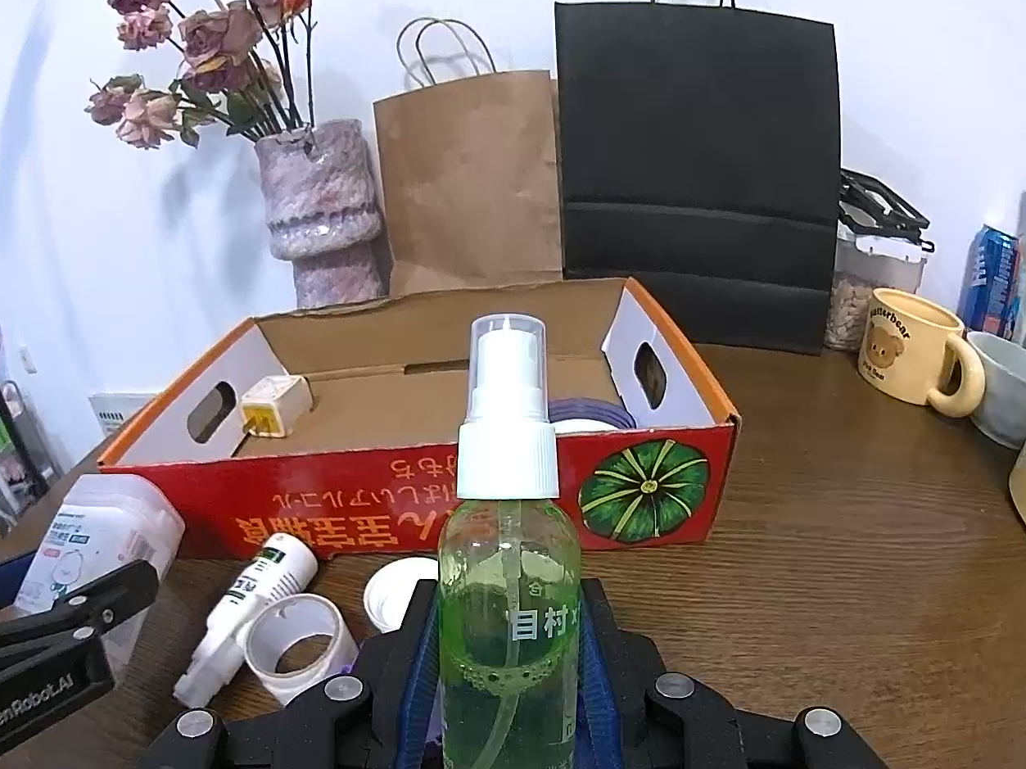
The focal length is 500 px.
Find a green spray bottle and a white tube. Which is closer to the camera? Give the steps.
Green spray bottle: at (509, 643), depth ≈ 9.4 cm
White tube: at (246, 610), depth ≈ 18.4 cm
Depths: 9.4 < 18.4
Answer: green spray bottle
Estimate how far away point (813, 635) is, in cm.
18.1
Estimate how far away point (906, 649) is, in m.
0.163
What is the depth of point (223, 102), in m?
0.413
